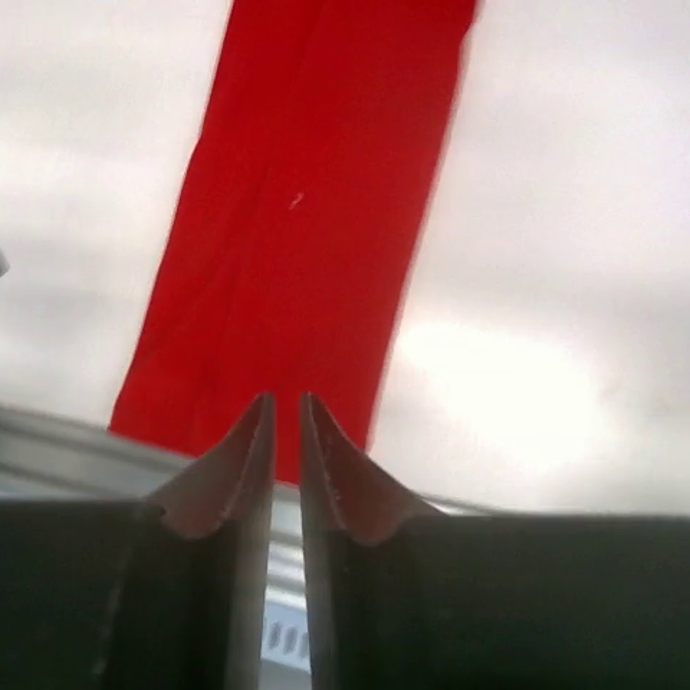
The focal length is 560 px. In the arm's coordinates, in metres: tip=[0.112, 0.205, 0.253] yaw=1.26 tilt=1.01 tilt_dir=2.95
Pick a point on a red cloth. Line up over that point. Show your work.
Red cloth: at (305, 194)
Spot straight below the gripper: (354, 419)
Offset right in the image ≈ -0.031 m
Offset up in the image ≈ 0.159 m
Image right, in the arm's axes = (cos(yaw), sin(yaw)) = (cos(1.26), sin(1.26)) = (0.306, 0.952)
Image up, in the arm's axes = (-sin(yaw), cos(yaw)) = (-0.952, 0.306)
Move = offset right × image right + offset up × image up = -0.031 × (0.306, 0.952) + 0.159 × (-0.952, 0.306) = (-0.161, 0.019) m
Goal = tip + move = (0.112, 0.205) + (-0.161, 0.019) = (-0.049, 0.224) m
Distance to move = √((-0.161)² + 0.019²) = 0.162 m
Already lined up (within 0.02 m)? 0.162 ≥ 0.02, so no
